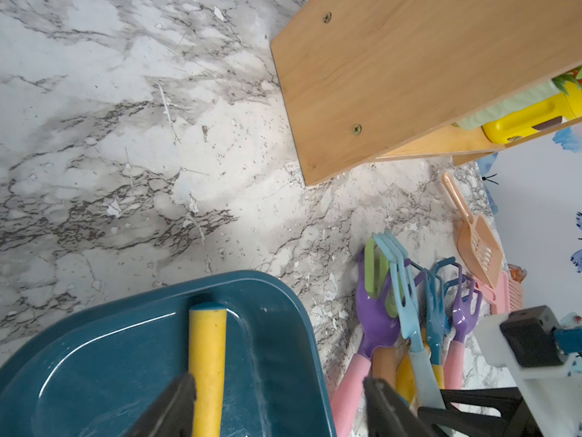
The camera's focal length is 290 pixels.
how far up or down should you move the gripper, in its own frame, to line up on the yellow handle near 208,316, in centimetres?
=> down by 4.9
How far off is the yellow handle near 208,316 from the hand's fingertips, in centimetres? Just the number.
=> 10.8
